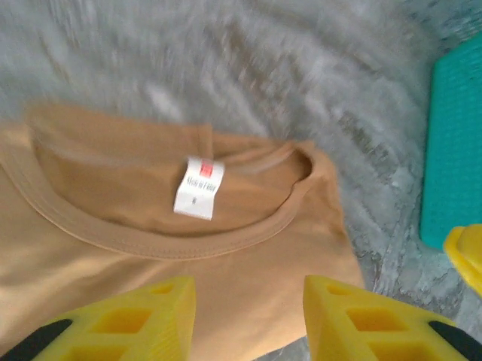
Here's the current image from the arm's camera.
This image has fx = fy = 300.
For it to be horizontally centred in the picture, the teal basket located at (456, 150) would have to travel to the left.
toward the small white label, the camera-relative depth direction for the teal basket located at (456, 150): closer
Since the small white label won't move, the inside-out t-shirt located at (113, 248) must go to the right in the image to meet it.
